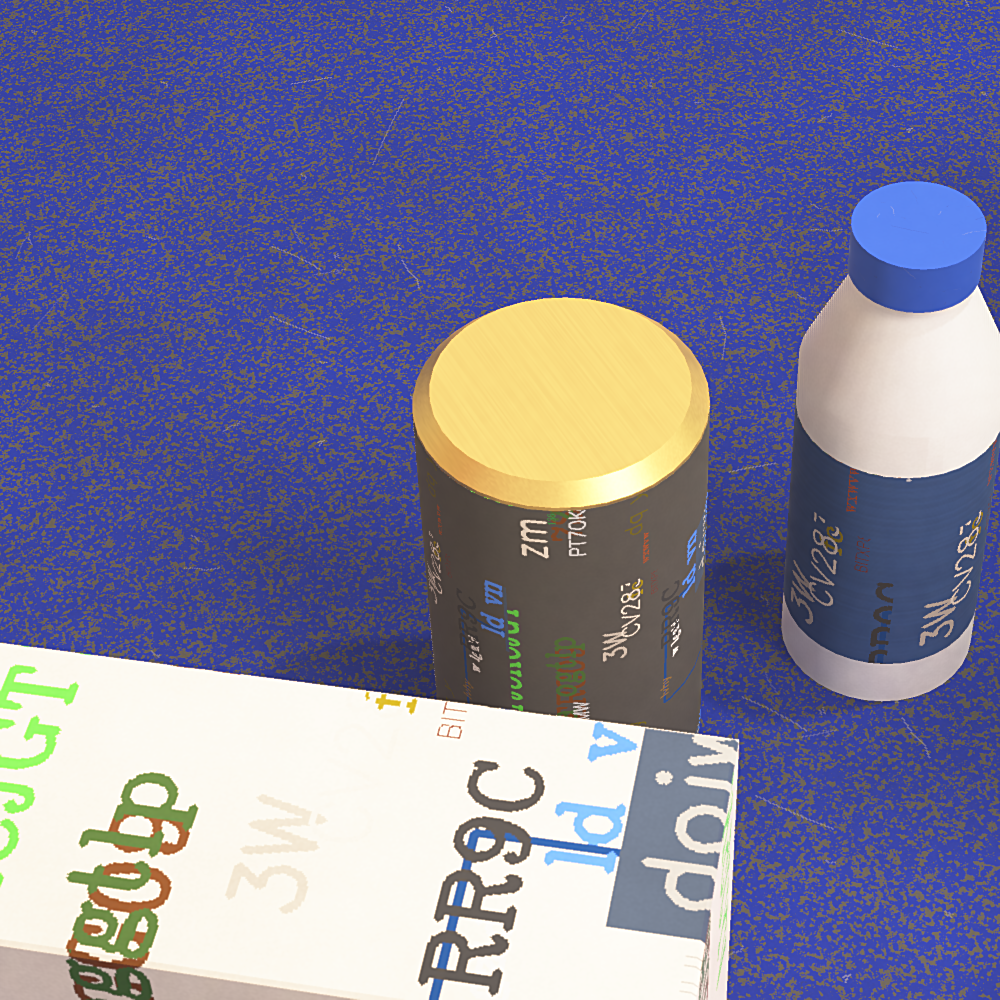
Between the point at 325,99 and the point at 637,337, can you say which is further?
the point at 325,99

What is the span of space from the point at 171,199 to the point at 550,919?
0.430 meters

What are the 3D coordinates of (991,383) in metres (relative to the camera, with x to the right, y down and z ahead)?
(0.113, -0.027, 0.598)

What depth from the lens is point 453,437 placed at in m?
0.563

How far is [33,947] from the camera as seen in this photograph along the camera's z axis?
1.409 feet

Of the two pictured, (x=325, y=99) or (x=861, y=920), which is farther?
(x=325, y=99)

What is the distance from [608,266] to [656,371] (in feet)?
0.693

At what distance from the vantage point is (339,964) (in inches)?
16.72

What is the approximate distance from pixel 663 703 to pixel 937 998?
0.306 ft

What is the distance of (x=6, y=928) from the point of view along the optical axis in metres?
0.432

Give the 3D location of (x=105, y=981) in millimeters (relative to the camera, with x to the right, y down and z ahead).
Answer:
(-66, 80, 432)

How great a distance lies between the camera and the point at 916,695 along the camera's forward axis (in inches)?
26.17

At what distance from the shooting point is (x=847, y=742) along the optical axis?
0.656 metres

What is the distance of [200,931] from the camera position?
1.411 ft

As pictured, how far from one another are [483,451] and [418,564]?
0.479 feet

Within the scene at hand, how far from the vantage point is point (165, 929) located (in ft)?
1.413

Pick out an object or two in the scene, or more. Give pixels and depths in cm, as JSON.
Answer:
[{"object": "bottle", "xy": [894, 452], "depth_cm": 59.8}]

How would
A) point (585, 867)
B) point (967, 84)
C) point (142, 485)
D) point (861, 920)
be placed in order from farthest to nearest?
point (967, 84) > point (142, 485) > point (861, 920) > point (585, 867)
